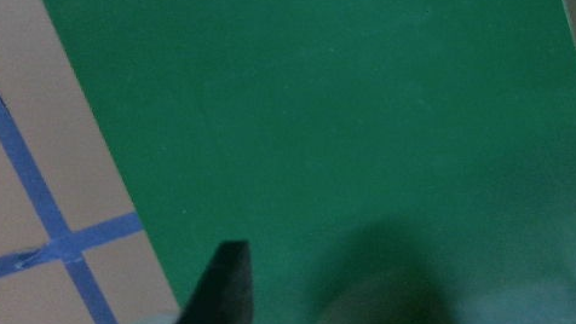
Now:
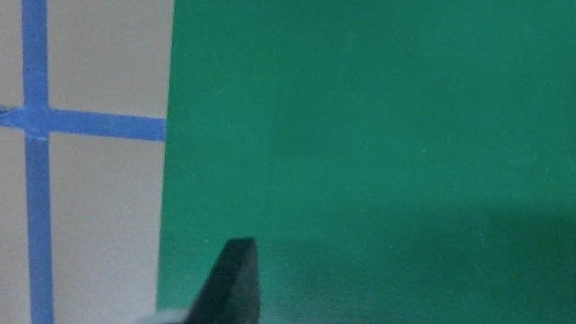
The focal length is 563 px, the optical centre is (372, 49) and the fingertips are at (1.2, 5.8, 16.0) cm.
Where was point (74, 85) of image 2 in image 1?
[82, 204]
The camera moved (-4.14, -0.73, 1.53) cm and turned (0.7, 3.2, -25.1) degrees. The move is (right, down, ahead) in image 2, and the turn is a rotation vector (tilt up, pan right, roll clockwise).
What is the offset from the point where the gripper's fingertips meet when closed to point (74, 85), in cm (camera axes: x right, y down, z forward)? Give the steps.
Same point in image 1: (82, 204)
Lens distortion: small
With the camera's turn undone = (82, 204) rotated by (-0.7, -3.2, 25.1) degrees = (-1, 67)
Disparity in x = -1 - 74 = -75 px
Pixels from centre = -1 - 372 = -373 px
Depth = (focal length × move right - pixels from centre × move ahead) / disparity = (563 × (-4.14) - (-373) × 1.53) / (-75) = (-2330.82 - (-570.69)) / (-75) = -1760.13 / (-75) = 23.5 cm
Right of the camera = (x - centre x) × depth / focal length = (74 - 372) × 23.5 / 563 = -12.4 cm
Down from the camera = (y - centre y) × depth / focal length = (85 - 49) × 23.5 / 563 = 1.5 cm
Offset = (right, down, depth) - fingertips = (-12.4, 1.5, 23.5) - (1.2, 5.8, 16.0) = (-13.6, -4.3, 7.5) cm
If I closed now, would that point be between the fingertips? no
